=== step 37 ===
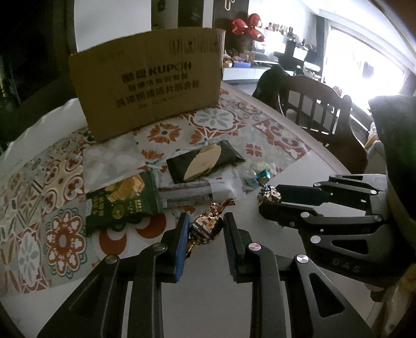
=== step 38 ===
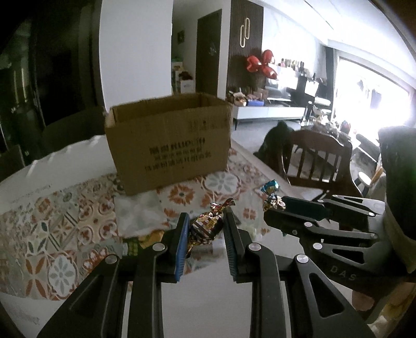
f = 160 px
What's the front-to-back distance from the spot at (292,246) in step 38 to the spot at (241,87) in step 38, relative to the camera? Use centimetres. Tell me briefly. Looks like 207.3 centimetres.
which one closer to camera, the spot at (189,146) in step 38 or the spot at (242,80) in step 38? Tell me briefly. The spot at (189,146) in step 38 is nearer.
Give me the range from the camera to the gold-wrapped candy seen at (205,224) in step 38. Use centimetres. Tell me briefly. Close to 11.3 centimetres.
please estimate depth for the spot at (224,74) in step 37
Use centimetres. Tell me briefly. 186.3 centimetres, roughly.
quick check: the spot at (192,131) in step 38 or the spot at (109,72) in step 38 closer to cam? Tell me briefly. The spot at (192,131) in step 38, it seems.
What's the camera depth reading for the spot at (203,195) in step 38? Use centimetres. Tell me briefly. Roughly 30.7 centimetres.
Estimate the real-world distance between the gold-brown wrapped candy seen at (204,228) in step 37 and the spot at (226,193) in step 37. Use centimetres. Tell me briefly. Looks like 4.9 centimetres.
